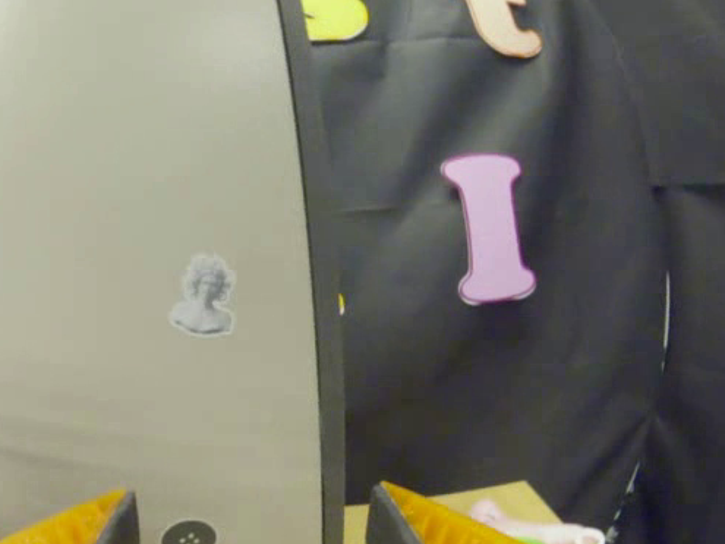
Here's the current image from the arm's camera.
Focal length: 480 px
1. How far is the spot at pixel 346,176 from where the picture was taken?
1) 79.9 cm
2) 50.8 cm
1
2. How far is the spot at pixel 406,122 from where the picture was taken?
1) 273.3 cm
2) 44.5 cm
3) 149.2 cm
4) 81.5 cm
4
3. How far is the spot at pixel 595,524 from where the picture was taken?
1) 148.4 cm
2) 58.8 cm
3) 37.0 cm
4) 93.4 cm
4
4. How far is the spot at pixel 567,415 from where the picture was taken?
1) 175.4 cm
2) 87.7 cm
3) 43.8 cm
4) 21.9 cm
2
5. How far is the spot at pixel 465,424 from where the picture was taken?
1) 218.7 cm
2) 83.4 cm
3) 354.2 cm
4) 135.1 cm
2
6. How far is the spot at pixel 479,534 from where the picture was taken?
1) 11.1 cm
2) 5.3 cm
1
